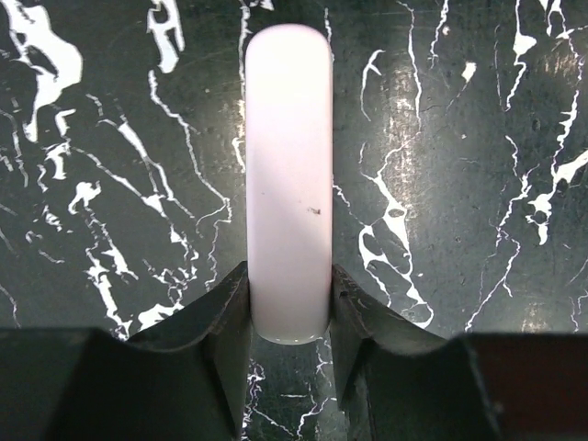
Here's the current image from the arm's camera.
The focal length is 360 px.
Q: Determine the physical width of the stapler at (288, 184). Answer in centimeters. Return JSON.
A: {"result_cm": 3}
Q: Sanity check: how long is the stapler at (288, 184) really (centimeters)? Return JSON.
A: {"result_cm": 10}
